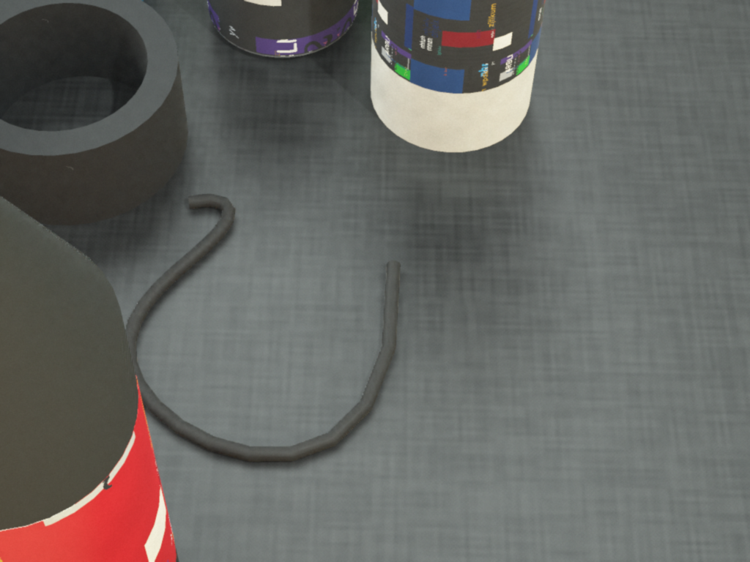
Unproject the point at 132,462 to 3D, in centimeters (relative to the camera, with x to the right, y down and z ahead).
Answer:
(-6.9, 5.2, 41.2)

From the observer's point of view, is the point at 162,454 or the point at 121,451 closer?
the point at 121,451

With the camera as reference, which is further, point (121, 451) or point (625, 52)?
point (625, 52)

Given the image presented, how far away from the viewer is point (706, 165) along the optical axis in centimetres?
66.0

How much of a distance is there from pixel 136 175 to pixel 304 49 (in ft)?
0.37

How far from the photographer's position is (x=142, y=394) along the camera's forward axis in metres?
0.58

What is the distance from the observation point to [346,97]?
0.68 metres

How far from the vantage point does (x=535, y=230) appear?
2.090 feet

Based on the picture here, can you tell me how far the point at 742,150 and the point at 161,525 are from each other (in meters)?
0.34

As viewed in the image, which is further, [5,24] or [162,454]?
[5,24]

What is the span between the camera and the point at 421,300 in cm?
61.5

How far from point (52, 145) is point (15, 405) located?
0.865ft

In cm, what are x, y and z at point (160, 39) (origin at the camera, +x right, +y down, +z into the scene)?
(-9.5, -10.7, 63.4)

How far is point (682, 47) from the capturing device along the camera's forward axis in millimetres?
702

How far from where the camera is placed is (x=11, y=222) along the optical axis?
0.34 m

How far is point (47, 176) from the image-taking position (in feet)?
1.99

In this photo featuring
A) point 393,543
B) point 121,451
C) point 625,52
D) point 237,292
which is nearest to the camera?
point 121,451

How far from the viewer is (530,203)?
64.6cm

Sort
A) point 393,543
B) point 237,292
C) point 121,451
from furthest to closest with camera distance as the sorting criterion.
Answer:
point 237,292
point 393,543
point 121,451

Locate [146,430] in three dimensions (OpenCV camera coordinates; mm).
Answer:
(-68, 45, 427)

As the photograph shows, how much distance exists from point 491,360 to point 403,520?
0.08 m

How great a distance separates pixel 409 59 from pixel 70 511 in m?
0.29

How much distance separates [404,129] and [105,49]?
0.472 ft
